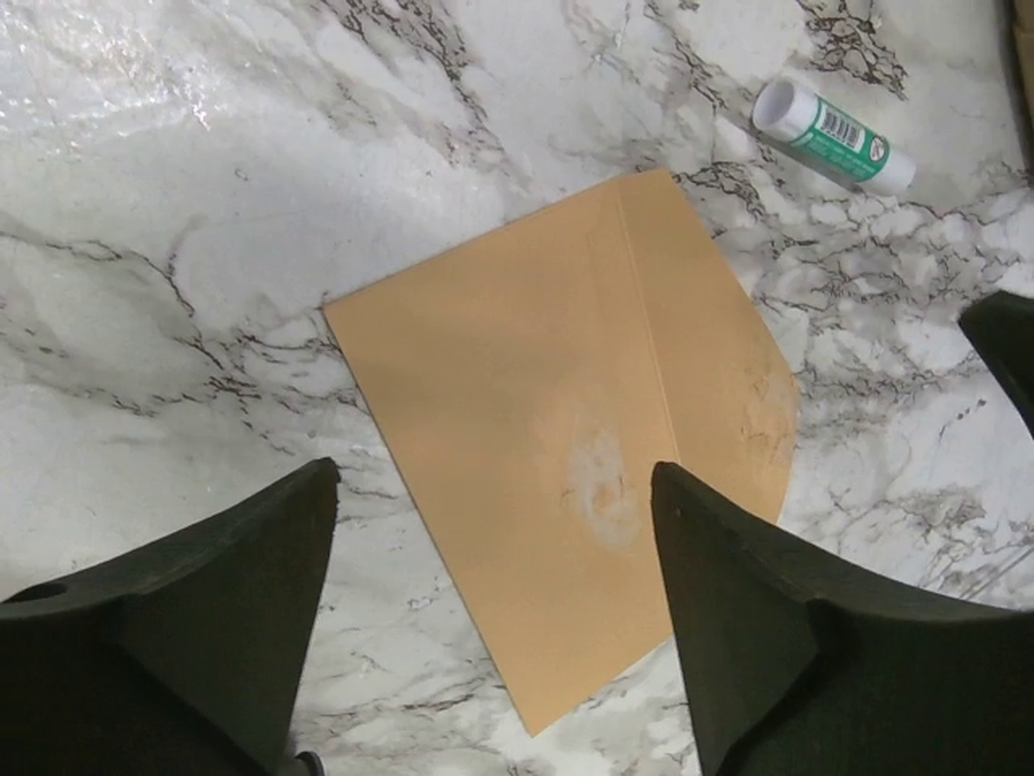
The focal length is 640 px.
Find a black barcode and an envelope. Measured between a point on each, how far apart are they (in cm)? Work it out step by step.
Black barcode: pixel (837, 128), depth ≈ 23.7 cm
Envelope: pixel (587, 346), depth ≈ 23.7 cm
Gap in the image plane ≈ 12.6 cm
Depth gap = 23.7 - 23.7 = 0.0 cm
Total distance = √(gap in the image plane² + depth gap²) = √(12.6² + 0.0²) = 12.6 cm
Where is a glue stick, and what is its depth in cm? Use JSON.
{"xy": [792, 113], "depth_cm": 22.9}
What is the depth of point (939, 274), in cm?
32.7
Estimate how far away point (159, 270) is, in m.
0.169
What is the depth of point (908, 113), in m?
0.280
